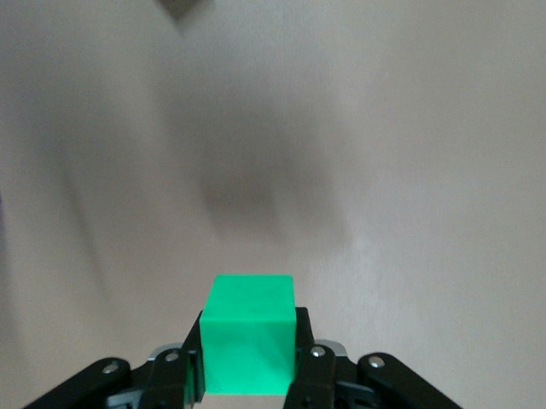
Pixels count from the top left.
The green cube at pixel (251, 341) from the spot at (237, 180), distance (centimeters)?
15.7 cm

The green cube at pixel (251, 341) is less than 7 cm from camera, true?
No

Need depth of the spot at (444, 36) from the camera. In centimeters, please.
23.3 cm

